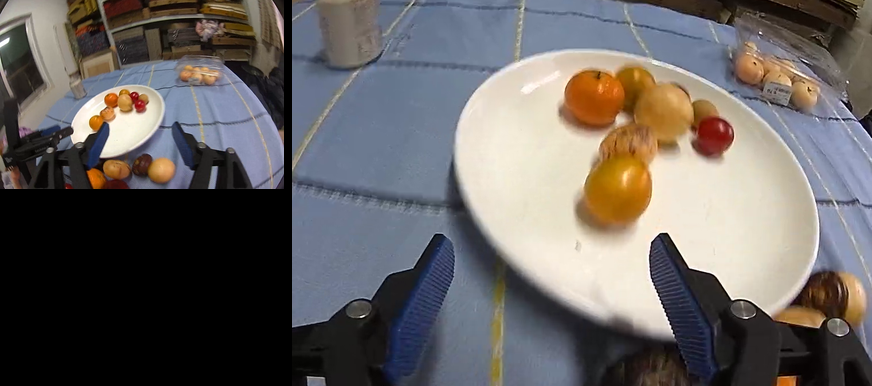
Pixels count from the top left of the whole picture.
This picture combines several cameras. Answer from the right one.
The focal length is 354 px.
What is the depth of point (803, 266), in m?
0.162
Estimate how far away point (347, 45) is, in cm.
28.3
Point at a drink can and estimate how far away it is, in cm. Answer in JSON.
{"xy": [349, 26], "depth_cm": 27.3}
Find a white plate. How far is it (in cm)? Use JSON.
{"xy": [740, 235], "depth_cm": 21.1}
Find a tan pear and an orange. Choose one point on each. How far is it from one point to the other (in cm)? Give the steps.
Tan pear: at (665, 112), depth ≈ 24.1 cm
Orange: at (618, 189), depth ≈ 18.3 cm
Difference in the image plane ≈ 6.5 cm
Depth difference = 24.1 − 18.3 = 5.8 cm
Distance = √(difference in the image plane² + depth difference²) = √(6.5² + 5.8²) = 8.7 cm
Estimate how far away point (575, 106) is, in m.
0.261
